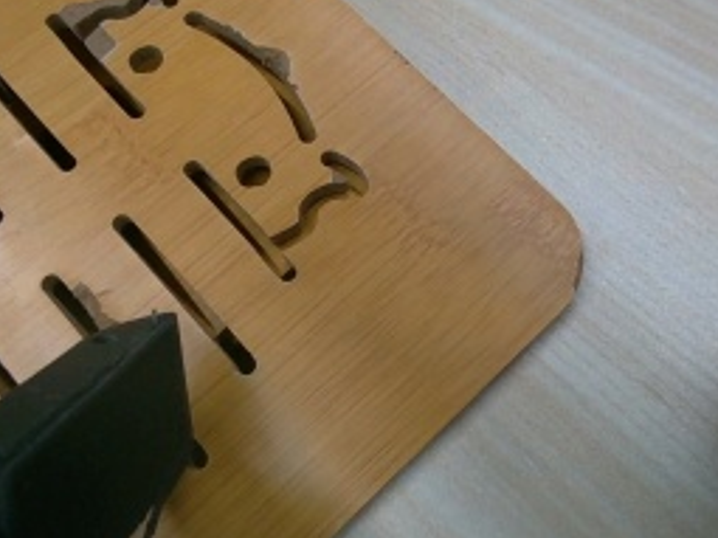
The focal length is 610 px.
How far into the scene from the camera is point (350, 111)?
4.46 inches

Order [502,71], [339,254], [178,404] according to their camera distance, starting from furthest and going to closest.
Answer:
[502,71], [339,254], [178,404]

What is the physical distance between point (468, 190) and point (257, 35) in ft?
0.17

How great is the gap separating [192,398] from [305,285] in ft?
0.08

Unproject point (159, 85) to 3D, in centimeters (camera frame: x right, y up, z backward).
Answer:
(-3.6, 3.3, -11.8)

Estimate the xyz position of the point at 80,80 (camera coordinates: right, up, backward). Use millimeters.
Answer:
(-50, 34, -119)

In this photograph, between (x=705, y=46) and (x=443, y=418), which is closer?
(x=443, y=418)

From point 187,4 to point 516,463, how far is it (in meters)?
0.10

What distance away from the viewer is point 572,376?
3.90 inches

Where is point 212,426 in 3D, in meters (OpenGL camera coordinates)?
(-0.023, -0.025, -0.100)

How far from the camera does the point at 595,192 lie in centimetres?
11.3

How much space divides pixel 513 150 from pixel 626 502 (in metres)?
0.07

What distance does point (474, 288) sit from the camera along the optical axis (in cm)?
10.2

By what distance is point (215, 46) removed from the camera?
11.9cm

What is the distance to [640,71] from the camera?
0.12 m

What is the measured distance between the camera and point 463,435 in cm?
9.8

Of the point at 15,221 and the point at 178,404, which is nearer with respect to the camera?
the point at 178,404

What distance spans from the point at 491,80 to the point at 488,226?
41mm

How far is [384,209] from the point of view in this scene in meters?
0.11

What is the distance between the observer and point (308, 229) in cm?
10.9

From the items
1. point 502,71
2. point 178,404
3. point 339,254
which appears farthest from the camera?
point 502,71

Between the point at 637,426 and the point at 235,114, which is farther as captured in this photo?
the point at 235,114
